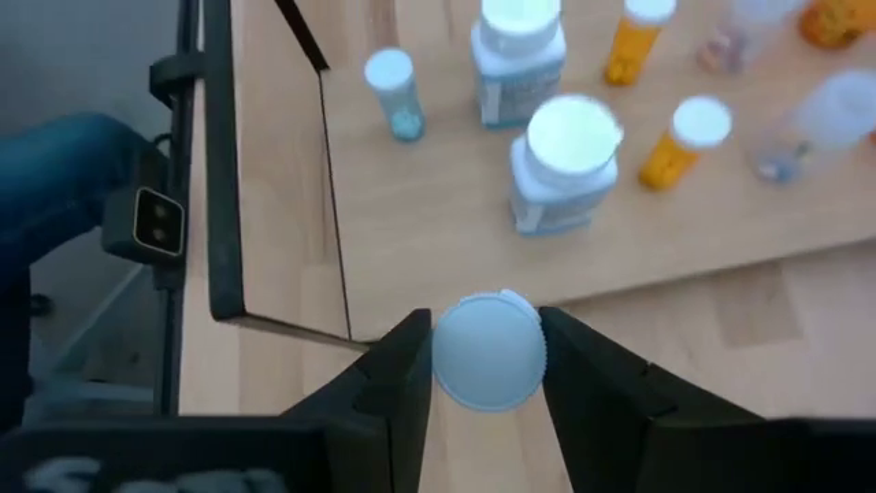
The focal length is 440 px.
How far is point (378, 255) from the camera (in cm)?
27.7
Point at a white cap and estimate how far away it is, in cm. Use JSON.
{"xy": [487, 337], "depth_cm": 9.9}
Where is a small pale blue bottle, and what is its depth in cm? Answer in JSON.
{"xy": [390, 66], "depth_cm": 24.1}
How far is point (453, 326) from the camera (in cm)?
10.1
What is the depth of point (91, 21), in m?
1.612
